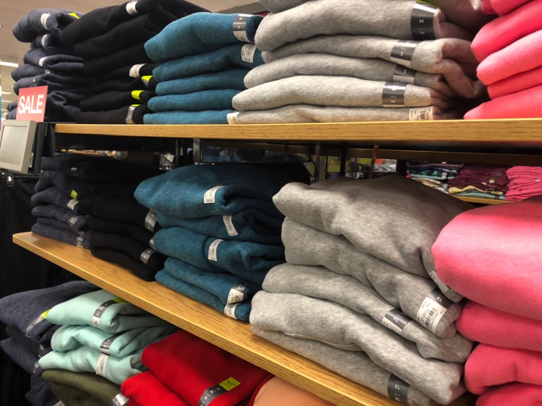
Input: Looking at this photo, is the size tag at 433,310 farther from the camera than the stack of folded sweatshirts at 216,231? Write 1 for yes and 0 for no.
Output: 0
Input: Distance of the red sale sign at 32,103 relative to the size tag at 433,310, in centimeters? Tell me briefly.
Output: It's about 123.7 centimetres.
Input: What depth does the camera see the red sale sign at, in centimeters? Tell me briefly.
Output: The camera is 147.2 centimetres from the red sale sign.
Input: What distance is pixel 210,131 from the camera at, in centimeters? Tell me briefly.
Output: It's roughly 94.9 centimetres from the lens.
Input: Depth of pixel 143,267 from the viewer, in centimeters? Tell me briefly.
Output: About 120.5 centimetres from the camera.
Input: Tell me the distance from the camera to pixel 273,68. Answer in centimeters. Tell me briefly.
Output: The depth is 93.5 centimetres.
Input: Looking at this photo, what's the depth of pixel 220,312, in centimeters? Tell me briefly.
Output: Looks like 103.6 centimetres.
Input: What's the 3D distance pixel 143,267 to the stack of folded sweatshirts at 216,231, in centimeters? Tell me briefly.
Output: Looks like 25.8 centimetres.
